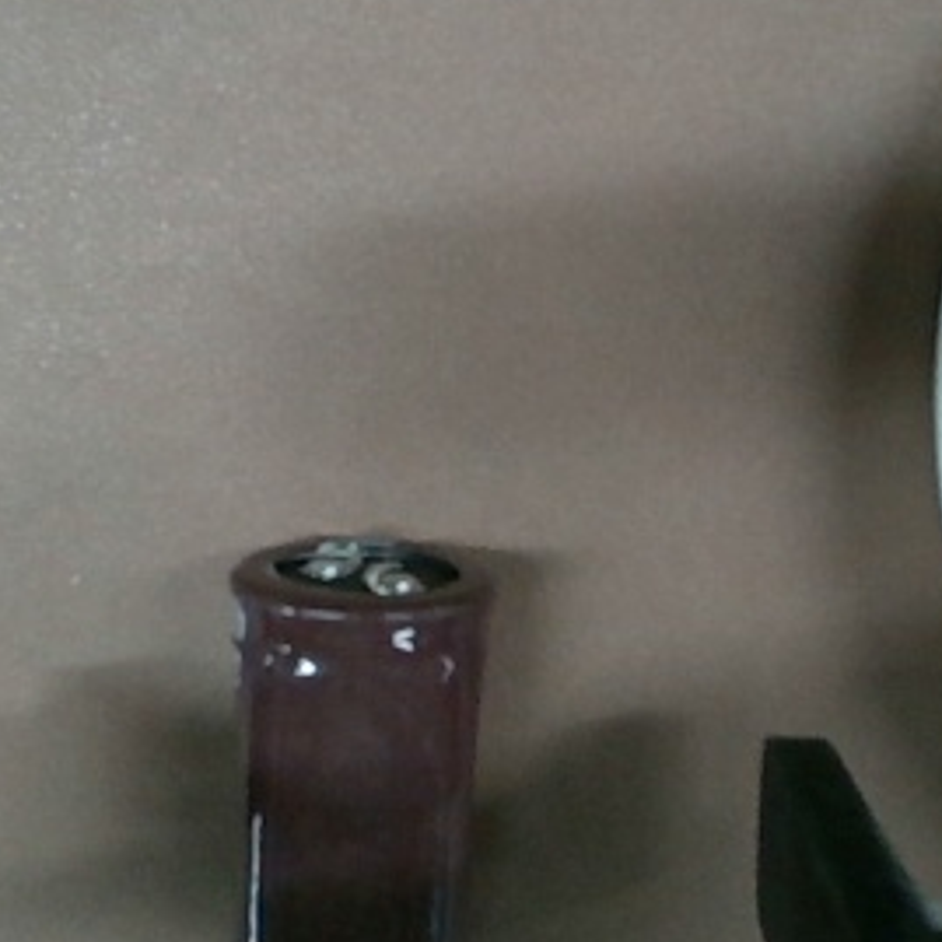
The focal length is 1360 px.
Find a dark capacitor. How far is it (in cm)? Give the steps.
Pixel: (355, 828)
Edges: (246, 829), (467, 832)
Size in the image = sqrt((467 - 246)^2 + (832 - 829)^2) = 221 px
Real size ≈ 2.4 cm
Distance from the camera = focal length * real size / size in the image = 1360 * 2.4 / 221 = 14.8 cm
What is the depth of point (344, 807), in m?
0.144
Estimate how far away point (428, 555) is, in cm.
16.2
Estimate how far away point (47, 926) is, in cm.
17.4
